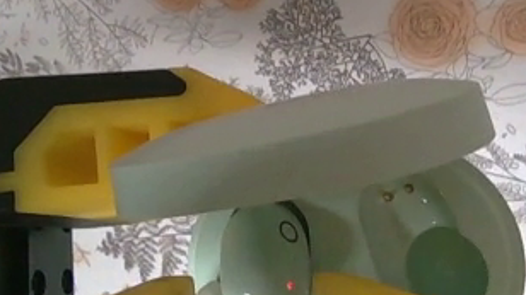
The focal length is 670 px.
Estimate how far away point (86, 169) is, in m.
0.133
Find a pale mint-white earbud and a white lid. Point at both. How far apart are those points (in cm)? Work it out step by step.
Pale mint-white earbud: pixel (265, 273), depth ~ 10.9 cm
White lid: pixel (356, 137), depth ~ 8.8 cm
Offset across the image ~ 2.7 cm
Depth offset = 10.9 - 8.8 = 2.1 cm
Distance = sqrt(offset across the image**2 + depth offset**2) = sqrt(2.7**2 + 2.1**2) = 3.4 cm
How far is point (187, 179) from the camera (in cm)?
9.1
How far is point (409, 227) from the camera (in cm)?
11.4
